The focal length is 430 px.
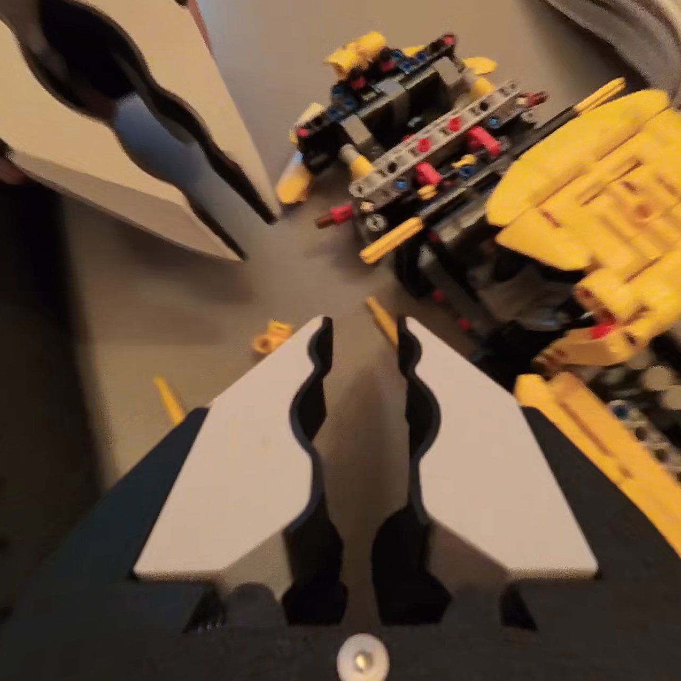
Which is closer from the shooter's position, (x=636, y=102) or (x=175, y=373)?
(x=636, y=102)

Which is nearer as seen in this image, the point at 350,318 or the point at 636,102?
the point at 636,102

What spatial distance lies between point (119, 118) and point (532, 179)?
0.677ft

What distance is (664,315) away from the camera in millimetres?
105

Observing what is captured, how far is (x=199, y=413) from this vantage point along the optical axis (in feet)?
0.31

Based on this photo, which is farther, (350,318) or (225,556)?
(350,318)

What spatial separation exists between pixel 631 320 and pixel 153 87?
15.0cm

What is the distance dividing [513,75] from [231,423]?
0.737 feet

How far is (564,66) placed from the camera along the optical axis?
21.7cm

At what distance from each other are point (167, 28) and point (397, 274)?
10.7cm

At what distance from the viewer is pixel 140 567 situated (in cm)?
6.4

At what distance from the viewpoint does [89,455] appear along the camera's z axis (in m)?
0.17

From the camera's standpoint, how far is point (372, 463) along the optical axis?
164mm

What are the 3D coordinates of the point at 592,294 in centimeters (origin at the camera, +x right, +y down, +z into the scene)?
(6.7, -1.2, 11.0)

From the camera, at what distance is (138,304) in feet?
0.64

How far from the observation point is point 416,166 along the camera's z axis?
175 millimetres

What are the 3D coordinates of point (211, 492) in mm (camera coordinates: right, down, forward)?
(-22, 27, 75)
